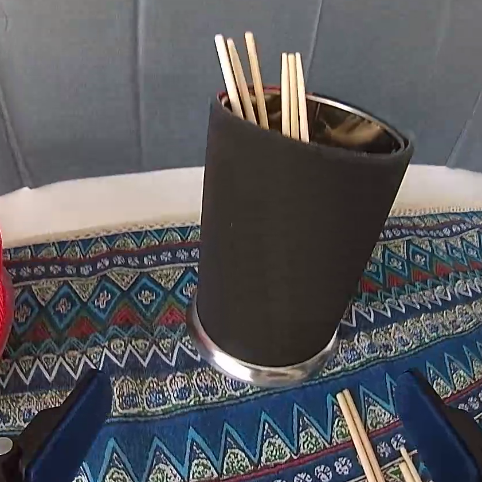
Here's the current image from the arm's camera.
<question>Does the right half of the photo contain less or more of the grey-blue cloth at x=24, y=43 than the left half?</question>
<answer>less</answer>
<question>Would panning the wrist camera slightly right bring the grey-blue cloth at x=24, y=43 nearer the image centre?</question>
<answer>no</answer>
